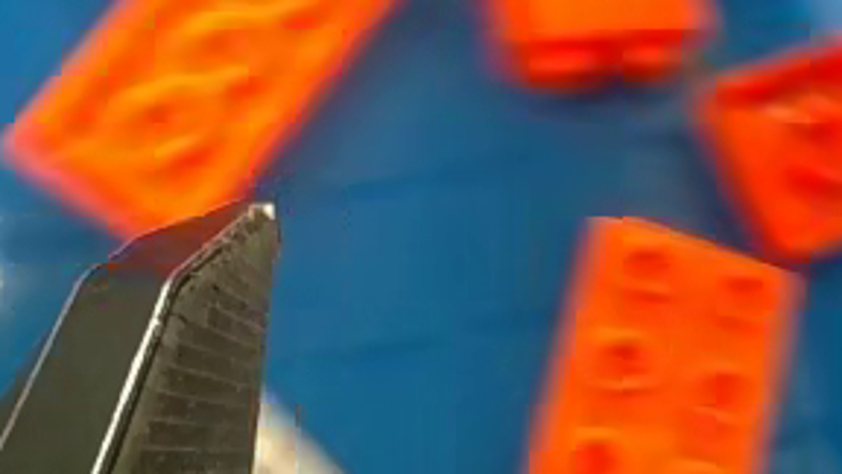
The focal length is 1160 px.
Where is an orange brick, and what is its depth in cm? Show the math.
Position in the image: (653, 431)
Edge pixels: (539, 415), (764, 469)
Apparent span = √((764 − 539)² + (469 − 415)²) = 231 px
Actual span ≈ 3.1 cm
Depth = focal length × actual span ÷ apparent span = 1160 × 3.1 ÷ 231 = 15.6 cm
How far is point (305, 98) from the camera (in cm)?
17.3
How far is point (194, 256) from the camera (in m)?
0.081
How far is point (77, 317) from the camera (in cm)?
7.4
